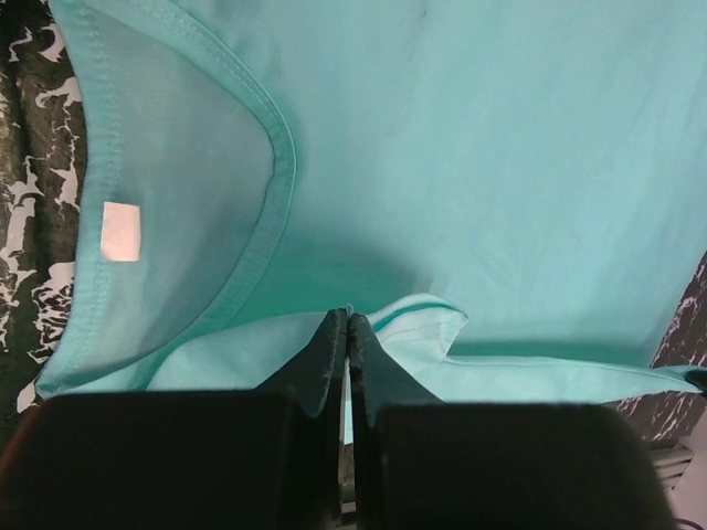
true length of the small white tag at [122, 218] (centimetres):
2.7
